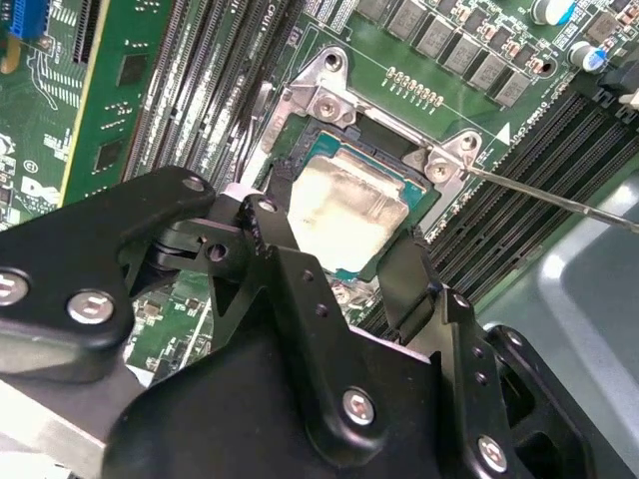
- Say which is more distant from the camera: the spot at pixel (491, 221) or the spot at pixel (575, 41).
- The spot at pixel (491, 221).
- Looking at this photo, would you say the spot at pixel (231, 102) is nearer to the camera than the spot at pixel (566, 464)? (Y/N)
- N.
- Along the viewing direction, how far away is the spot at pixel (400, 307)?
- 5.1 inches.
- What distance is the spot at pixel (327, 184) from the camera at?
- 5.6 inches.
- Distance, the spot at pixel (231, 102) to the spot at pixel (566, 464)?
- 5.2 inches.
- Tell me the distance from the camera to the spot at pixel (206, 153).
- 5.6 inches.
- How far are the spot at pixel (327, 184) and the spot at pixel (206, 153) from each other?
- 1.8 inches.
